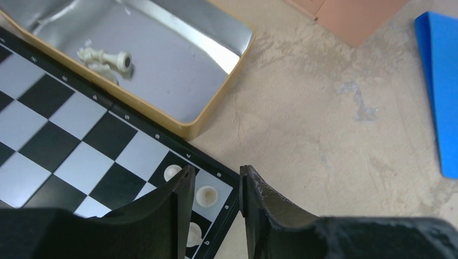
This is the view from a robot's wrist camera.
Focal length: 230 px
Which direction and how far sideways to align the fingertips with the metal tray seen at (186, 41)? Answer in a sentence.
Laterally, the metal tray seen at (186, 41) lies away from the gripper tips by 4.2 cm to the left.
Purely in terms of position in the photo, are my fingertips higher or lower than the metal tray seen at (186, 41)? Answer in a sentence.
In the photo, the fingertips appear lower than the metal tray seen at (186, 41).
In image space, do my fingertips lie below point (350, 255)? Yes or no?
No.
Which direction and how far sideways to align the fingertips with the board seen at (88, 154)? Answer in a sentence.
Laterally, the board seen at (88, 154) lies away from the gripper tips by 10.9 cm to the left.
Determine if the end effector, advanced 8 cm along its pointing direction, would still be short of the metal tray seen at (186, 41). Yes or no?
Yes
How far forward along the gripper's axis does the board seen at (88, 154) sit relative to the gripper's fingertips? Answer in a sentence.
The axial distance from the jaws to the board seen at (88, 154) is 3.1 cm.
